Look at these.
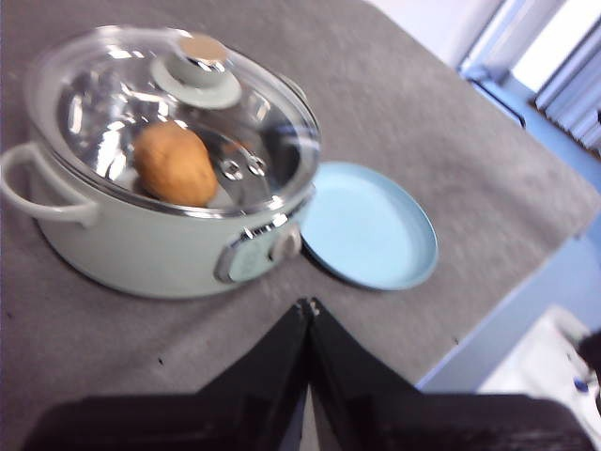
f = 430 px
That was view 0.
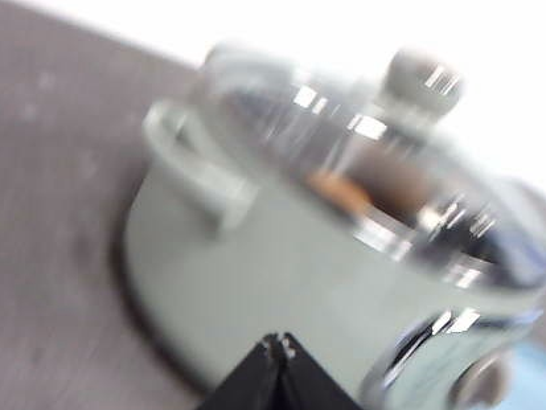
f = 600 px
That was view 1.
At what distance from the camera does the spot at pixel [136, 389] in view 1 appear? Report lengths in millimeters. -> approximately 314 mm
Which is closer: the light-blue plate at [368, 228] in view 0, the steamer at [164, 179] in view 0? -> the steamer
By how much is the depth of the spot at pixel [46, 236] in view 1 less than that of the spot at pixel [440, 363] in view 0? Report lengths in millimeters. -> 70 mm
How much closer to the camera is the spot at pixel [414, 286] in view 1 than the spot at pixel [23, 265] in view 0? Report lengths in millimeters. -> 108 mm
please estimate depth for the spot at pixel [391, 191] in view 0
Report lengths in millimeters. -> approximately 604 mm
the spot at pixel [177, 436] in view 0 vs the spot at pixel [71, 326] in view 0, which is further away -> the spot at pixel [71, 326] in view 0
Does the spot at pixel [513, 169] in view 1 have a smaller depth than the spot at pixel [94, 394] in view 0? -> nope
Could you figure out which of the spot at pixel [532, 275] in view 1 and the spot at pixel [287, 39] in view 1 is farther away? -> the spot at pixel [287, 39] in view 1
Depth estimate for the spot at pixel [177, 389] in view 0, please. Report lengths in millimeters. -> approximately 353 mm
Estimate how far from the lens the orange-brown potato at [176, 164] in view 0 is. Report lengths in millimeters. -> approximately 370 mm
